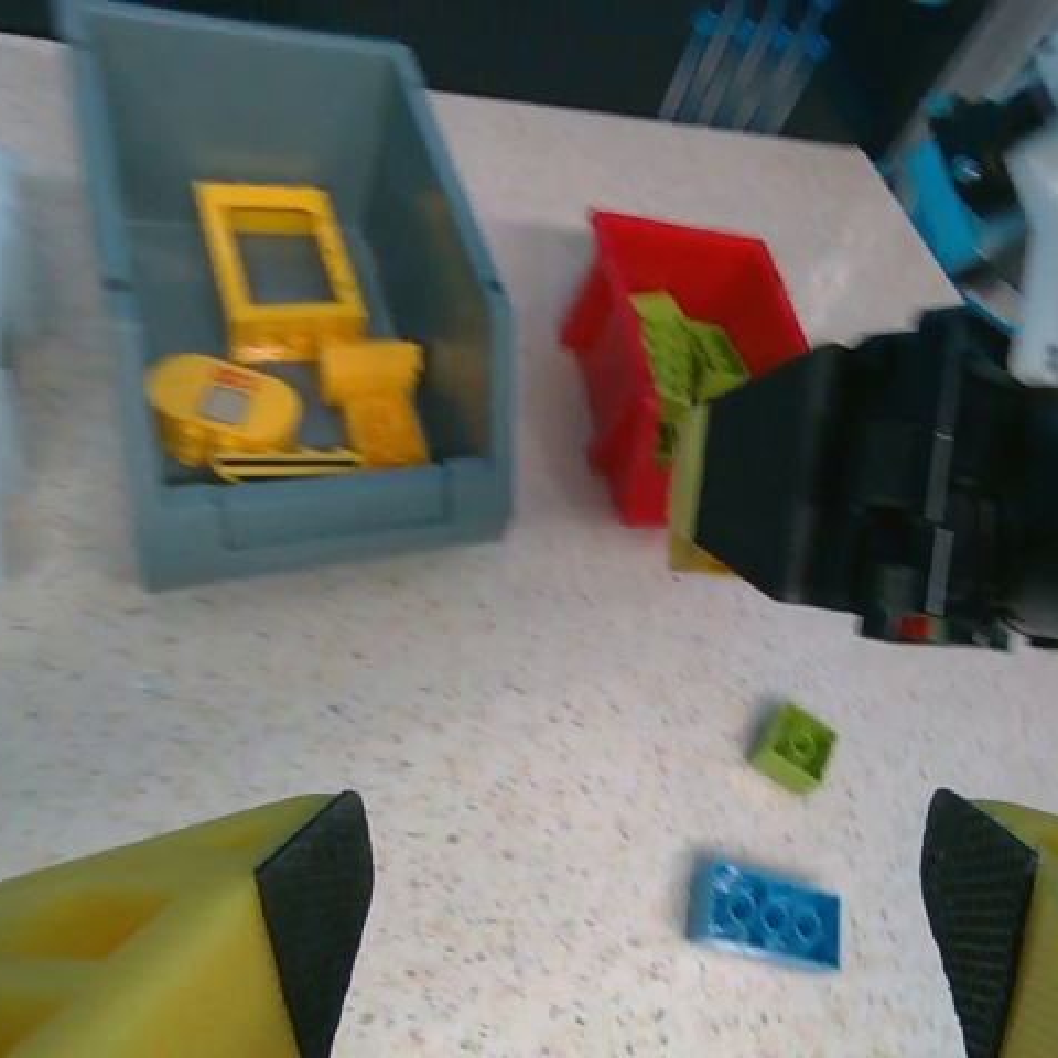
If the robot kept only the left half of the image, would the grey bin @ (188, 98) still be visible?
yes

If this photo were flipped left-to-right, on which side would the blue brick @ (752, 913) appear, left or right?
left

